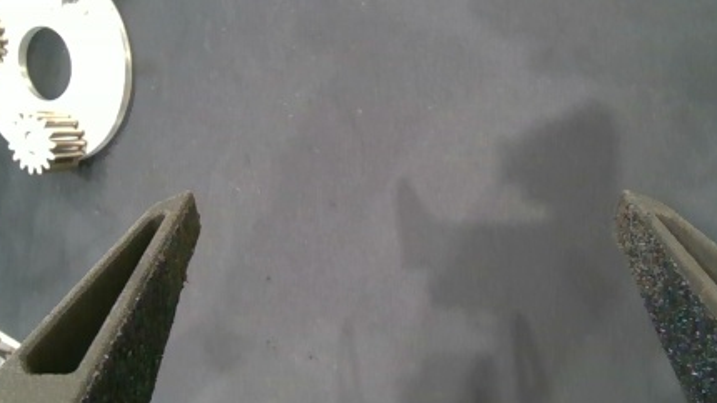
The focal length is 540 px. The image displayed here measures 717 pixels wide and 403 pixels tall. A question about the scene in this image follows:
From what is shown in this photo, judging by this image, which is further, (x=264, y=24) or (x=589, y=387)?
(x=264, y=24)

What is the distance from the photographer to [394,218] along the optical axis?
322 mm

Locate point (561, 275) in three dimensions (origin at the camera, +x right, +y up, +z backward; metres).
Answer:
(0.111, -0.041, -0.295)

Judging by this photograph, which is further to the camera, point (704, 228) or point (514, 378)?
point (514, 378)

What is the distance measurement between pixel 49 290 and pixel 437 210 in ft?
1.038

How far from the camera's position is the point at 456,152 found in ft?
1.001

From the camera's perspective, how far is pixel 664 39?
0.871 feet

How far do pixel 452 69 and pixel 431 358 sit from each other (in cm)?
17.0

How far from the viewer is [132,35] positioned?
36.5 cm

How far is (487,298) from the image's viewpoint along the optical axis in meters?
0.310

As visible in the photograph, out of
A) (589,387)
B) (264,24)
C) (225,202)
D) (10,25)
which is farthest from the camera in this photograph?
(10,25)

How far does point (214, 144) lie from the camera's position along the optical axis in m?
0.355

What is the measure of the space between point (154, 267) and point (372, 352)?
10.12 inches

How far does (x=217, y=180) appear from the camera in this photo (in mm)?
358

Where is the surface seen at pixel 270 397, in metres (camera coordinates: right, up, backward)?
(-0.061, -0.136, -0.368)

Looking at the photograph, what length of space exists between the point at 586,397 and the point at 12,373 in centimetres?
29.8

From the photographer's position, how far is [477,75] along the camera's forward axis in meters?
0.296

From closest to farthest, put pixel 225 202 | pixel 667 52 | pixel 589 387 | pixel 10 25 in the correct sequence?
pixel 667 52 < pixel 589 387 < pixel 225 202 < pixel 10 25

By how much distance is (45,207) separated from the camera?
1.349 ft

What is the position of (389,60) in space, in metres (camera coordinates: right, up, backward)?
(0.017, 0.079, -0.311)

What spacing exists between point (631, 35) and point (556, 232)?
10.4 centimetres

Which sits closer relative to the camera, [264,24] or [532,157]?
[532,157]

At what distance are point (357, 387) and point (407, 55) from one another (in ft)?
0.680
